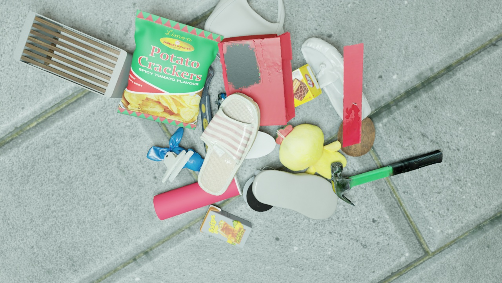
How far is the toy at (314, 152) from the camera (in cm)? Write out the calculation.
Edges: (279, 145), (346, 160)
True size ~ 17.9 cm
Size in the image = sqrt((346 - 279)**2 + (160 - 145)**2) = 69 px
Focal length ~ 360 px
Distance = focal length * true size / size in the image = 360 * 17.9 / 69 = 93.4 cm
